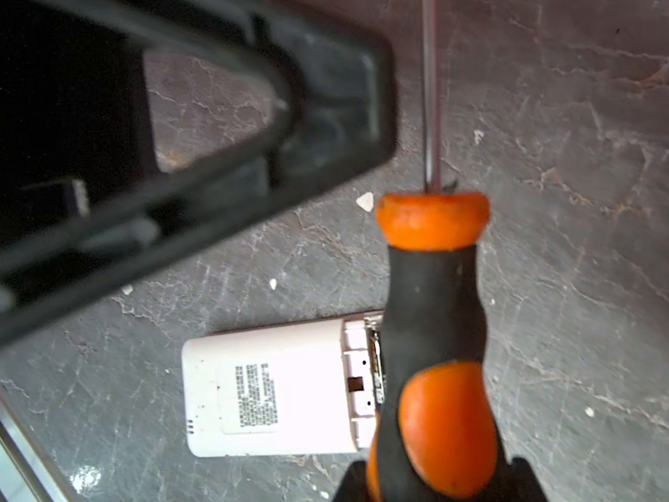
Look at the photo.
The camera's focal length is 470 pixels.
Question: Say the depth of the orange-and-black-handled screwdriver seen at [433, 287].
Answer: 7 centimeters

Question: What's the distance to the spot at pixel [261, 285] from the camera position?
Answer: 25 centimeters

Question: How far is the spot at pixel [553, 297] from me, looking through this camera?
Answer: 18 centimeters

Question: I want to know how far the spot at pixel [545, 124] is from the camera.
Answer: 18 centimeters

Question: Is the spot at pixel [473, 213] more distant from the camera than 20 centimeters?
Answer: No

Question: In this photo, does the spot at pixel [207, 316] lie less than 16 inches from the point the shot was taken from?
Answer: Yes

